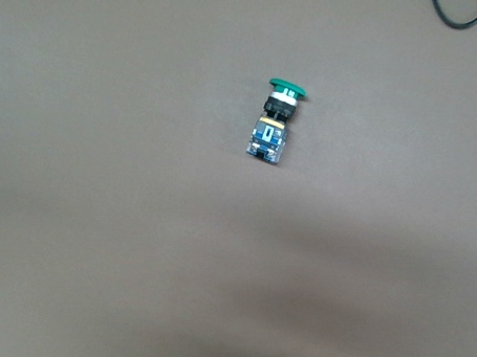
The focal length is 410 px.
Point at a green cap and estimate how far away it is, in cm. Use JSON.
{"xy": [283, 86], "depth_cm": 38.8}
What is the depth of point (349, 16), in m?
0.402
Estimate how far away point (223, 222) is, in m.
0.446
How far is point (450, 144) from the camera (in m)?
0.409
